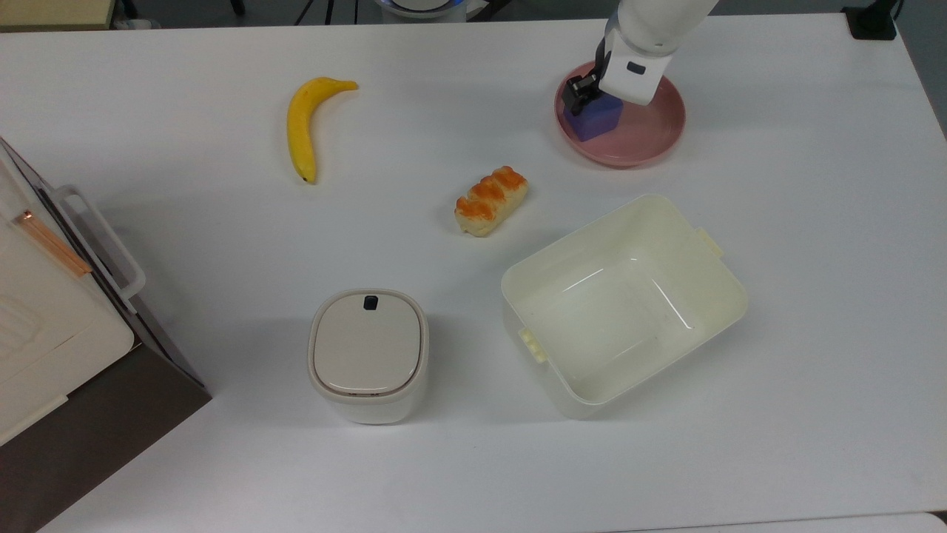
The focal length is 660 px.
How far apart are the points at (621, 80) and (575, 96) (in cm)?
11.4
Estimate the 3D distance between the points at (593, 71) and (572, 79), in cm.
2.9
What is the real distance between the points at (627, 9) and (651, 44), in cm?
4.7
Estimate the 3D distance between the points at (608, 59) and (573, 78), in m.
0.100
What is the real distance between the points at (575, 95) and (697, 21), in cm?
20.2
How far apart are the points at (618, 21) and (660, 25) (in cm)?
6.5
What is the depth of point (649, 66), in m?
0.767
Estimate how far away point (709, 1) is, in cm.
66.7
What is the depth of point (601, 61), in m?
0.842
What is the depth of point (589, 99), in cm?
91.3
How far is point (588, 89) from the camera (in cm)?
91.0
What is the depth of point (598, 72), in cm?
85.7
